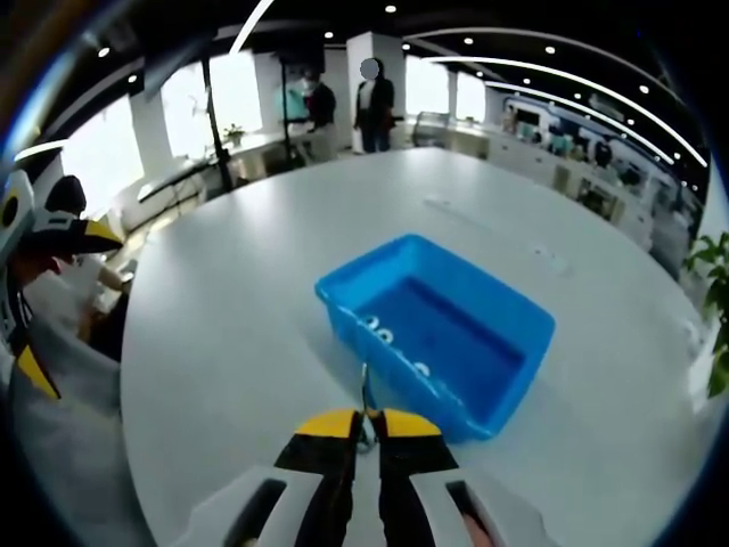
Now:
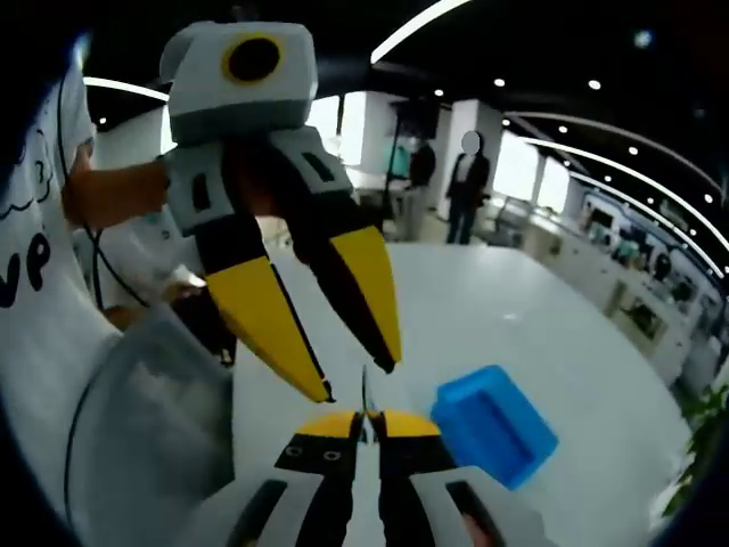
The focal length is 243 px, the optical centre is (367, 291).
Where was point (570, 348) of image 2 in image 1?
[522, 216]
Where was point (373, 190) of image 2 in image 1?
[274, 143]
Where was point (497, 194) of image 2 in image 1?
[411, 116]
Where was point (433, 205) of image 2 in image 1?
[347, 144]
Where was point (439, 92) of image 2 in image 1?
[328, 35]
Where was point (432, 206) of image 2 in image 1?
[346, 145]
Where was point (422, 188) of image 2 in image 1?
[326, 127]
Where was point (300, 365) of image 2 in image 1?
moved
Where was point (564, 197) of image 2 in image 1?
[483, 107]
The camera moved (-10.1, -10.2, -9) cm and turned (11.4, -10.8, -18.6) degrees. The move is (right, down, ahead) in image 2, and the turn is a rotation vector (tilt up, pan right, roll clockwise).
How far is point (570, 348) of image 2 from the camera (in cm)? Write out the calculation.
In image 1: (522, 216)
Lens distortion: too large to triangulate
Depth ≈ 44.8 cm
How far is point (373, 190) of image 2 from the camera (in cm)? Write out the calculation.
In image 1: (274, 143)
Lens distortion: too large to triangulate
Depth ≈ 208.2 cm
